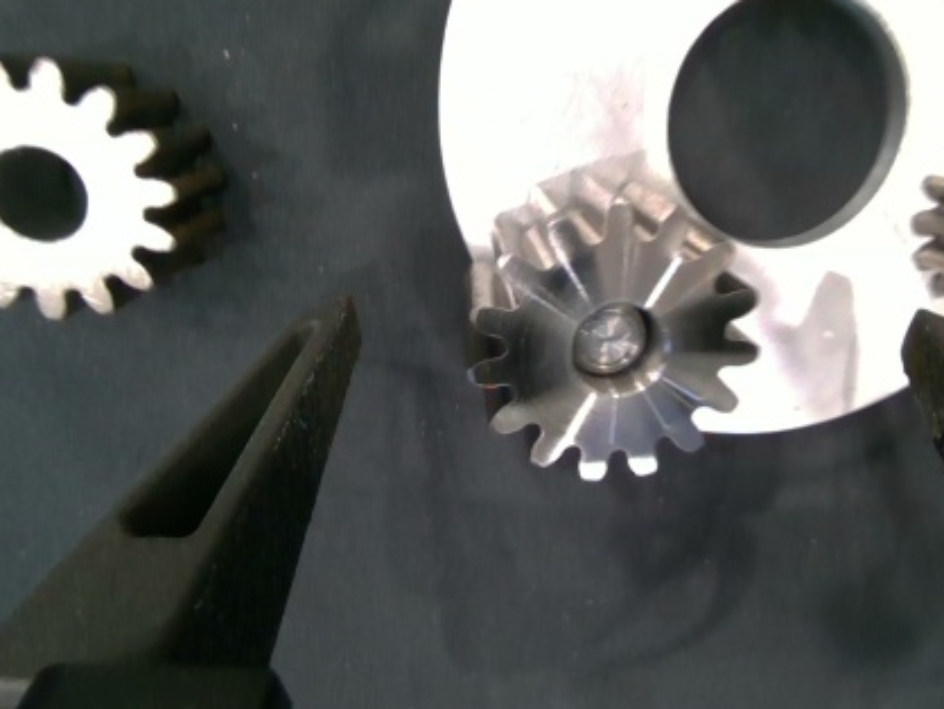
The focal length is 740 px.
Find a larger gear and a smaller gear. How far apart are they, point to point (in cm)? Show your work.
Larger gear: pixel (613, 339), depth: about 12.6 cm
Smaller gear: pixel (44, 184), depth: about 12.2 cm
Gap in the image plane: about 10.0 cm
Depth gap = 12.6 - 12.2 = 0.4 cm
Total distance = sqrt(gap in the image plane^2 + depth gap^2) = sqrt(10.0^2 + 0.4^2) = 10.0 cm
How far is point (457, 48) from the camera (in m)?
0.136
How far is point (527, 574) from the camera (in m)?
0.184
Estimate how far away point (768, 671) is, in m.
0.207
